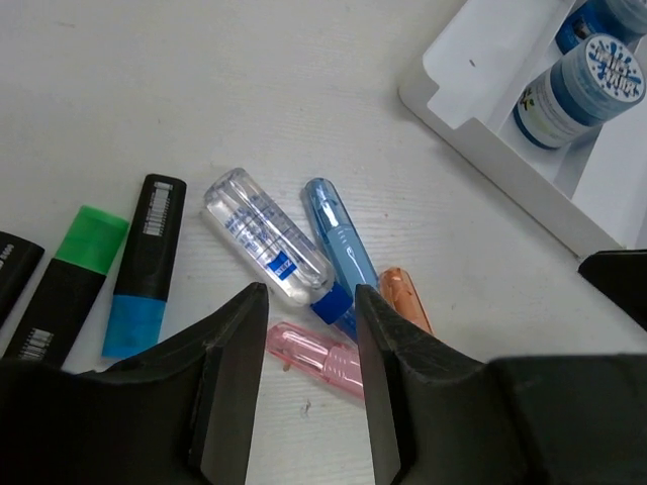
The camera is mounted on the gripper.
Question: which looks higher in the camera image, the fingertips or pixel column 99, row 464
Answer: The fingertips are higher in the camera image.

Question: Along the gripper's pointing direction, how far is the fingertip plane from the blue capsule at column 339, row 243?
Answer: Around 8 cm to go.

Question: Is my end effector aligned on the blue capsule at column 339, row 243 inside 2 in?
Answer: Nope

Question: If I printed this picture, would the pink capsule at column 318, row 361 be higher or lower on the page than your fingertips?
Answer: In the picture, the pink capsule at column 318, row 361 appears lower than the fingertips.

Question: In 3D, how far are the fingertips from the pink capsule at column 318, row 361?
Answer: 10 cm from the fingertips.

